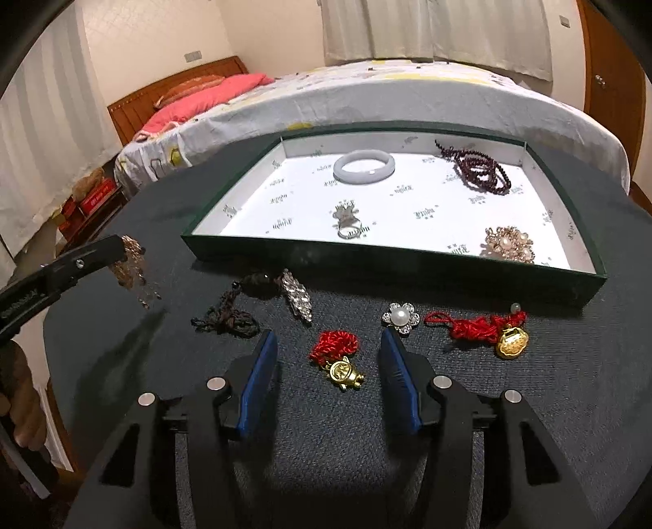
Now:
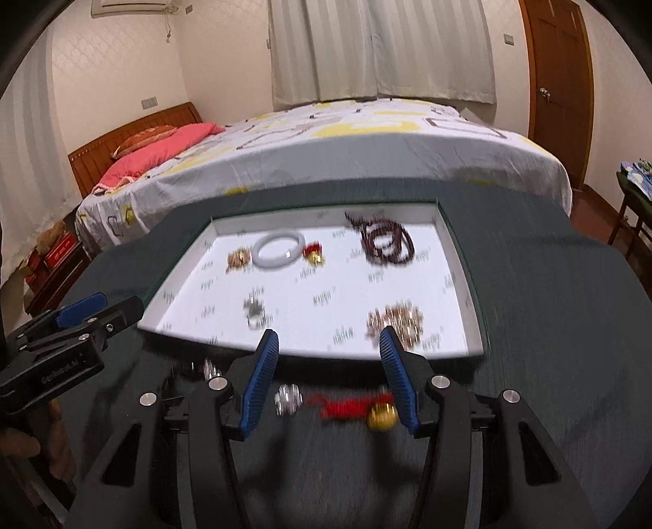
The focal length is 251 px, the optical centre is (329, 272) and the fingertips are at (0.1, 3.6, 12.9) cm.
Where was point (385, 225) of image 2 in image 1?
[477, 157]
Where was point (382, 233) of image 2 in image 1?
[475, 164]
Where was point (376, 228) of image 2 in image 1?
[468, 158]
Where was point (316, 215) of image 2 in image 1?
[404, 139]
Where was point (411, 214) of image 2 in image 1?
[501, 151]
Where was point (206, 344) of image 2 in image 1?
[295, 241]
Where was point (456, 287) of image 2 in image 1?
[555, 223]
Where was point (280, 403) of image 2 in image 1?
[391, 321]
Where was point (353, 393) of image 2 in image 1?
[478, 313]
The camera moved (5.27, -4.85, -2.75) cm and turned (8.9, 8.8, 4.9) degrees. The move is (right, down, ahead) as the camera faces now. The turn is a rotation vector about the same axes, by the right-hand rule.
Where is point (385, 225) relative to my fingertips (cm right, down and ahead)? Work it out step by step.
In image 1: (477, 157)
Lens distortion: too large to triangulate
Estimated depth ≈ 29.3 cm
Right of the camera ≈ 6.8 cm
Down from the camera ≈ -5.7 cm
Offset = (right, down, depth) - fingertips = (6.8, -5.7, 29.3) - (0.1, 3.6, 12.9) = (6.7, -9.3, 16.4) cm
Between the fingers? no
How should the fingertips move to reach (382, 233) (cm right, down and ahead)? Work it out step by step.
In image 1: (475, 164)
Lens distortion: too large to triangulate
Estimated depth ≈ 28.8 cm
Right of the camera ≈ 6.2 cm
Down from the camera ≈ -4.6 cm
Offset = (right, down, depth) - fingertips = (6.2, -4.6, 28.8) - (0.1, 3.6, 12.9) = (6.1, -8.2, 15.9) cm
Between the fingers? no
